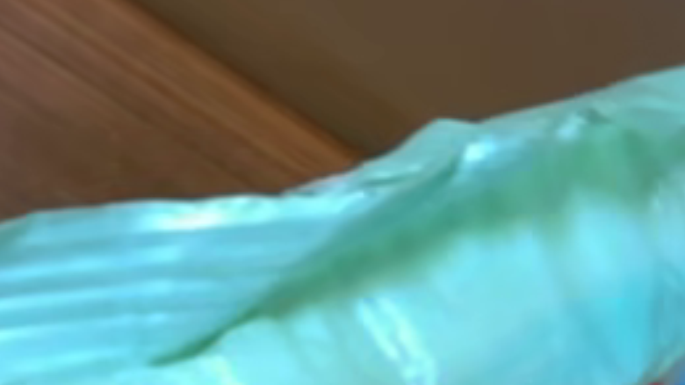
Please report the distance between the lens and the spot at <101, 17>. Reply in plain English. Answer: Close to 25.8 cm.
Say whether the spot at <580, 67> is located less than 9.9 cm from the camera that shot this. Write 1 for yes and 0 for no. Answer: 0
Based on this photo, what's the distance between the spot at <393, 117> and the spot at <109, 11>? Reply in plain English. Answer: ~8.7 cm
